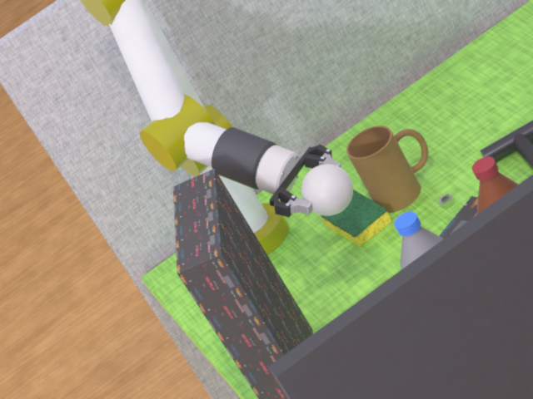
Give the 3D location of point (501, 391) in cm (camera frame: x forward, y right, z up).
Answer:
(183.0, 23.2, -19.0)

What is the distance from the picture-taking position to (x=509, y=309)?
1.79 metres

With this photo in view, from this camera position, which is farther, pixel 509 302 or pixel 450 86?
pixel 450 86

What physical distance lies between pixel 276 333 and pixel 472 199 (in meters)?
0.38

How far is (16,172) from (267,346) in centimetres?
301.0

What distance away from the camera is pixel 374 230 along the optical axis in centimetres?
261.7

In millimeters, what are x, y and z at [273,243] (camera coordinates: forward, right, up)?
(2696, 10, -64)

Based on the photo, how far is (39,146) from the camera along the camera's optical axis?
5261mm

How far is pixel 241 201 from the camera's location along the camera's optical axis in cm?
267.0

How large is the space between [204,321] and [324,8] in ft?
1.69

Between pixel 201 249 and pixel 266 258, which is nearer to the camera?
pixel 201 249

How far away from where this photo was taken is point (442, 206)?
8.511 feet

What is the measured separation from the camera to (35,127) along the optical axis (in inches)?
105.12

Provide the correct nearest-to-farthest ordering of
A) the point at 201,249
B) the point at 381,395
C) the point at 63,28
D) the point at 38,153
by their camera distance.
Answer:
the point at 381,395
the point at 201,249
the point at 63,28
the point at 38,153

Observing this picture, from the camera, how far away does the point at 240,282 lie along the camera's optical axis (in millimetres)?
2241

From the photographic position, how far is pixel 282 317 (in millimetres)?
2381

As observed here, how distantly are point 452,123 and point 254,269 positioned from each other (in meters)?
0.54
